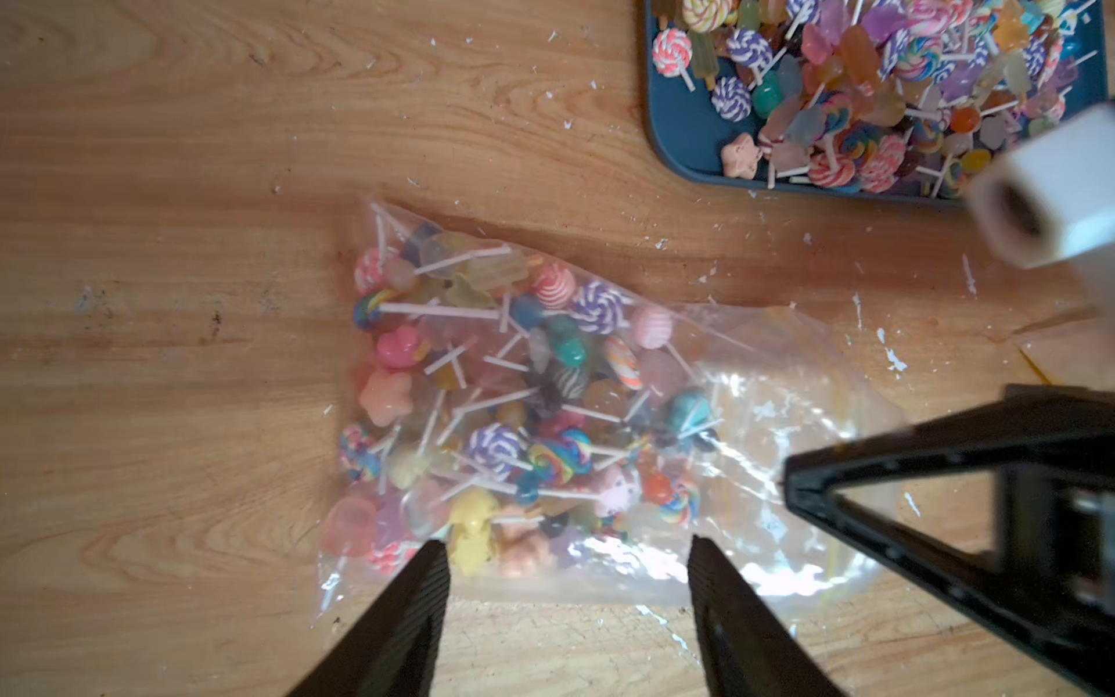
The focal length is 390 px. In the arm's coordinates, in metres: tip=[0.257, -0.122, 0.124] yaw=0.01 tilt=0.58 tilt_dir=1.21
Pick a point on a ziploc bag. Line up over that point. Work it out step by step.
Ziploc bag: at (578, 424)
Where the gripper would land: (523, 473)
Gap right in the image ≈ 0.026 m
Gap up in the image ≈ 0.019 m
Image right, in the arm's axes = (cos(yaw), sin(yaw)) = (cos(0.01), sin(0.01)) = (1.000, 0.010)
Image up, in the arm's axes = (-sin(yaw), cos(yaw)) = (-0.010, 1.000)
Move = gap right · image right + gap up · image up = 0.026 · (1.000, 0.010) + 0.019 · (-0.010, 1.000) = (0.026, 0.019) m
New position = tip + move = (0.257, -0.122) + (0.026, 0.019) = (0.283, -0.103) m
Length of the move = √(0.026² + 0.019²) = 0.032 m
Lined up before the move (within 0.02 m)? 0.032 ≥ 0.02, so no
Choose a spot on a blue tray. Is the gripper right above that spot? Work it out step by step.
Blue tray: at (691, 132)
Where the gripper would land: (523, 473)
Gap right in the image ≈ 0.101 m
Gap up in the image ≈ 0.171 m
Image right, in the arm's axes = (cos(yaw), sin(yaw)) = (cos(0.01), sin(0.01)) = (1.000, 0.010)
Image up, in the arm's axes = (-sin(yaw), cos(yaw)) = (-0.010, 1.000)
Move = gap right · image right + gap up · image up = 0.101 · (1.000, 0.010) + 0.171 · (-0.010, 1.000) = (0.099, 0.172) m
New position = tip + move = (0.257, -0.122) + (0.099, 0.172) = (0.356, 0.050) m
Length of the move = √(0.099² + 0.172²) = 0.198 m
Lined up (within 0.02 m)? 0.198 ≥ 0.02, so no
